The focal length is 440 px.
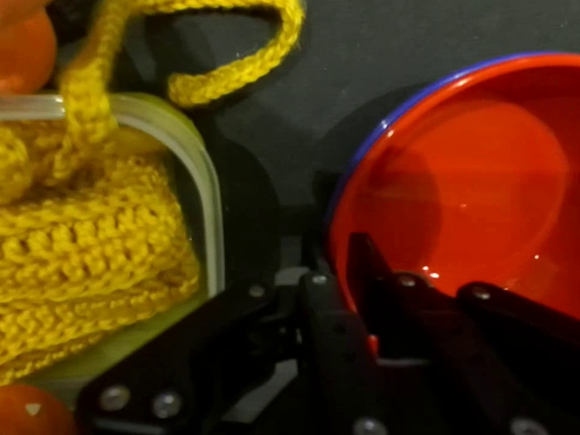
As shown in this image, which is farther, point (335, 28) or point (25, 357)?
point (335, 28)

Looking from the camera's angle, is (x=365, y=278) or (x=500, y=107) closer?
(x=365, y=278)

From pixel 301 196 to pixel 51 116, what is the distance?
0.115 meters

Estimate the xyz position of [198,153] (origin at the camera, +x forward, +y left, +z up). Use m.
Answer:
(0.132, 0.028, 0.019)

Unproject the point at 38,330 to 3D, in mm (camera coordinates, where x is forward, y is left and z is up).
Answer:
(151, 89, -40)

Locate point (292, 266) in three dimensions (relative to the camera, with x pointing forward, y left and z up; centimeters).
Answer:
(22.6, -0.1, -2.5)

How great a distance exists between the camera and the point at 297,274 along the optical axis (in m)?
0.224

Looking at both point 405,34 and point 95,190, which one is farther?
point 405,34

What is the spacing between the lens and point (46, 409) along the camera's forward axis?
135 mm

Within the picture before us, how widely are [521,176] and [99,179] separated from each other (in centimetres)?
17.7

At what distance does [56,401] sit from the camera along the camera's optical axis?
141mm

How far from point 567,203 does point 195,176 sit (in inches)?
6.79

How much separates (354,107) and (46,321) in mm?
149

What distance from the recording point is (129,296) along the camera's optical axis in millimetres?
152

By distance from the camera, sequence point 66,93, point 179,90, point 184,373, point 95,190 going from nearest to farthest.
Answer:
point 184,373
point 66,93
point 95,190
point 179,90

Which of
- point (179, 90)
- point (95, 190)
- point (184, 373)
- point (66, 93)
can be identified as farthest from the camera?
point (179, 90)

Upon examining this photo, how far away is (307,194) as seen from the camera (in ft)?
0.692

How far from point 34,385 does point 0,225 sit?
0.233 feet

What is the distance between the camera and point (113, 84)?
18.3 cm

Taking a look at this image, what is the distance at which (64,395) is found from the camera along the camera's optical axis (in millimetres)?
162

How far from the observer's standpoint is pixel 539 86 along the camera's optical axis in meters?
0.167

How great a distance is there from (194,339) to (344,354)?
0.109 ft

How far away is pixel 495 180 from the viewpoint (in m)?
0.205
